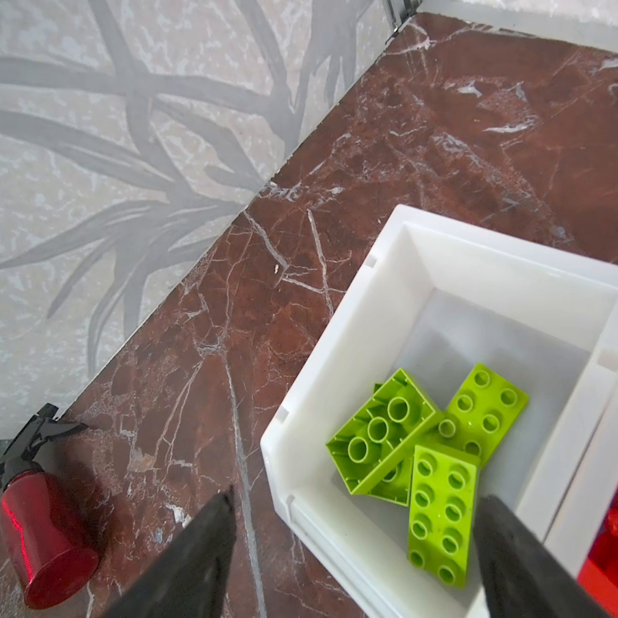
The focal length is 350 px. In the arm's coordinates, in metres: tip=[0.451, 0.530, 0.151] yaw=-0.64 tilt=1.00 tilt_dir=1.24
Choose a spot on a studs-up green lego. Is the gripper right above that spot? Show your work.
Studs-up green lego: pixel (446, 468)
Going straight down, the gripper lands at: (433, 503)
Gap right in the picture ≈ 0.009 m
Gap up in the picture ≈ 0.014 m
Picture right, in the arm's axes = (cos(yaw), sin(yaw)) = (cos(-0.64), sin(-0.64)) = (0.802, -0.597)
Picture up, in the arm's axes = (-sin(yaw), cos(yaw)) = (0.597, 0.802)
Move = gap right * picture right + gap up * picture up = 0.009 * (0.802, -0.597) + 0.014 * (0.597, 0.802) = (0.016, 0.006) m
New position = tip + move = (0.451, 0.530) + (0.016, 0.006) = (0.467, 0.536) m
Length of the move = sqrt(0.016^2 + 0.006^2) = 0.017 m
Lined up (within 0.02 m)? 0.017 < 0.02, so yes
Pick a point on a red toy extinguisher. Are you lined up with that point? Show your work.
Red toy extinguisher: pixel (41, 526)
Going straight down, the gripper lands at: (433, 503)
Gap right in the picture ≈ -0.325 m
Gap up in the picture ≈ -0.017 m
Picture right, in the arm's axes = (cos(yaw), sin(yaw)) = (cos(-0.64), sin(-0.64)) = (0.802, -0.597)
Picture up, in the arm's axes = (-sin(yaw), cos(yaw)) = (0.597, 0.802)
Move = gap right * picture right + gap up * picture up = -0.325 * (0.802, -0.597) + (-0.017) * (0.597, 0.802) = (-0.271, 0.180) m
New position = tip + move = (0.451, 0.530) + (-0.271, 0.180) = (0.180, 0.710) m
Length of the move = sqrt((-0.271)^2 + 0.180^2) = 0.325 m
Lined up (within 0.02 m)? 0.325 >= 0.02, so no
